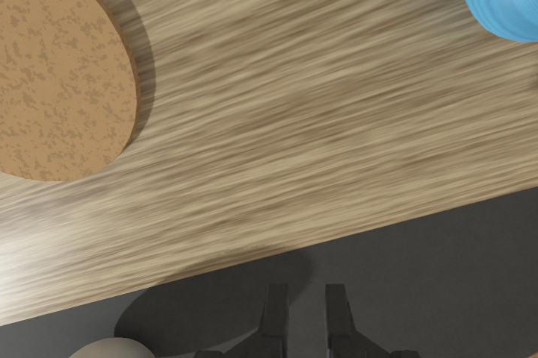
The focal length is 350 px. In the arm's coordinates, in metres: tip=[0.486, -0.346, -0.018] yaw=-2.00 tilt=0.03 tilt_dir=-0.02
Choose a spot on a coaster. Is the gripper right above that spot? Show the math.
Coaster: at (59, 88)
Where the gripper would land: (307, 218)
Offset right in the image ≈ -0.094 m
Offset up in the image ≈ 0.064 m
Image right, in the arm's axes = (cos(yaw), sin(yaw)) = (cos(-2.00), sin(-2.00)) = (-0.416, -0.909)
Image up, in the arm's axes = (-sin(yaw), cos(yaw)) = (0.909, -0.416)
Move = offset right * image right + offset up * image up = -0.094 * (-0.416, -0.909) + 0.064 * (0.909, -0.416) = (0.097, 0.059) m
Goal = tip + move = (0.486, -0.346) + (0.097, 0.059) = (0.583, -0.287) m
Length of the move = sqrt(0.097^2 + 0.059^2) = 0.114 m
Lined up (within 0.02 m)? 0.114 >= 0.02, so no
